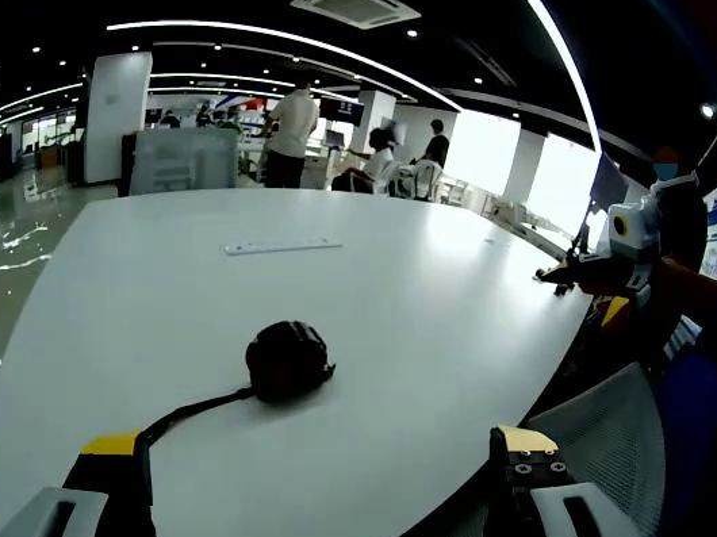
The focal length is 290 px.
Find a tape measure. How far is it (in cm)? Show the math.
Location: (287, 360)
Edges: (249, 373), (327, 347)
Size in pixels = sqrt((327 - 249)^2 + (373 - 347)^2) = 82 px
True size: about 9.0 cm
Distance = focal length * true size / size in pixels = 290 * 9.0 / 82 = 31.8 cm
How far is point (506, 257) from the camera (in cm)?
91.5
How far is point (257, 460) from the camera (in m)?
0.236
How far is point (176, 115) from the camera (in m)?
4.202
